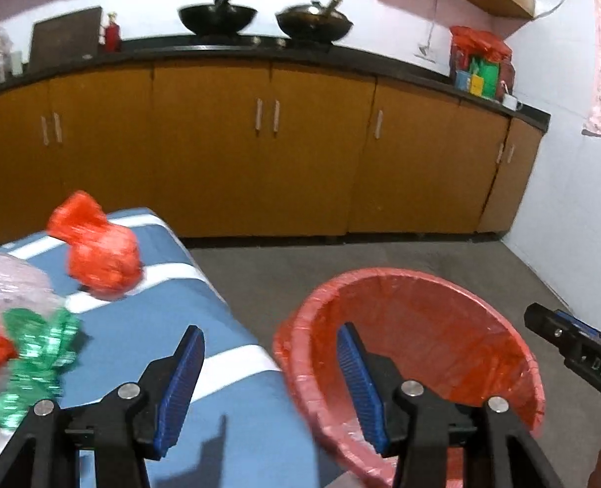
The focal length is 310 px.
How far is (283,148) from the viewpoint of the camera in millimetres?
1018

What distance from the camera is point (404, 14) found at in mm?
1272

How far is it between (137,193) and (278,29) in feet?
3.36

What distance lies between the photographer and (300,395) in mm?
203

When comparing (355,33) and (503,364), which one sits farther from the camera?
(355,33)

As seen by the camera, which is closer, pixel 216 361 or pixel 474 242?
pixel 216 361

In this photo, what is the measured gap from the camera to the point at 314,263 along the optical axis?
1203 millimetres

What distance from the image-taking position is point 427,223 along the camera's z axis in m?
1.37

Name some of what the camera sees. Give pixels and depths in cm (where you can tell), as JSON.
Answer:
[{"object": "red bag", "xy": [99, 248], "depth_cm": 23.2}, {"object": "blue striped table", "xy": [139, 336], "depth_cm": 22.4}, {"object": "white wall", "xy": [593, 228]}, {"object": "red-lined bin", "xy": [421, 322], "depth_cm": 38.2}, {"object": "green wrapper", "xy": [35, 362], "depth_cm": 15.0}]

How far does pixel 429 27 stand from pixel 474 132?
2.566 ft

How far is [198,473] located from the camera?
0.14m

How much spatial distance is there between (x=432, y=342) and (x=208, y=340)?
0.30m

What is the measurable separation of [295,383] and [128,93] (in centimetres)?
97.1

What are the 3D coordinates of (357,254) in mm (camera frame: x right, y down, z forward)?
(244, 43, 1291)

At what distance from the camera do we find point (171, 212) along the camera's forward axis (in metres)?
1.04

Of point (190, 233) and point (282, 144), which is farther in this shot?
point (190, 233)

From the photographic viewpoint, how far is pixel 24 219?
85.2 centimetres

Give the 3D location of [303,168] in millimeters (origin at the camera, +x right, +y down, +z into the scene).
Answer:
(15, -273, 1079)
